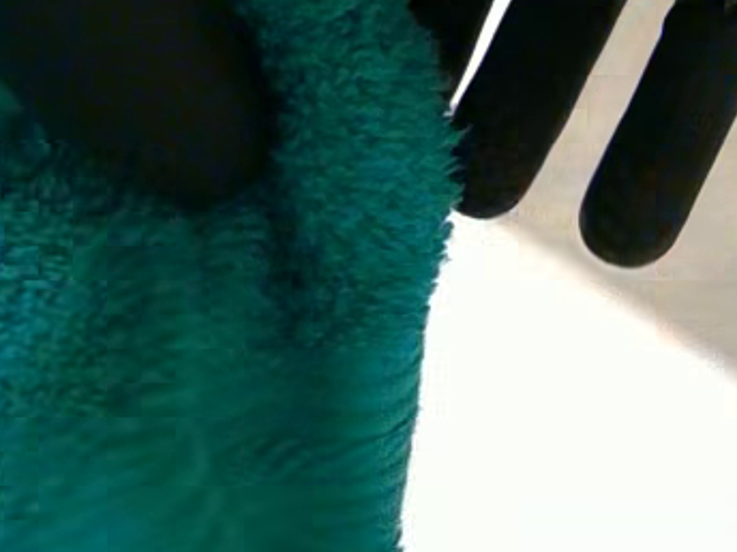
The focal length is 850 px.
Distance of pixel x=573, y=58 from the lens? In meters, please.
0.139 meters.
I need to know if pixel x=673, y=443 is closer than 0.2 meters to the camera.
nope
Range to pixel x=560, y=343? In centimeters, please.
Maybe 52.4 centimeters.
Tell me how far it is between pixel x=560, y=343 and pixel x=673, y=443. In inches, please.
Roughly 4.3 inches.
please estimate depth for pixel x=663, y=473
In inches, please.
Estimated at 15.5 inches.
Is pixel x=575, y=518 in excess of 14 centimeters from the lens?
yep
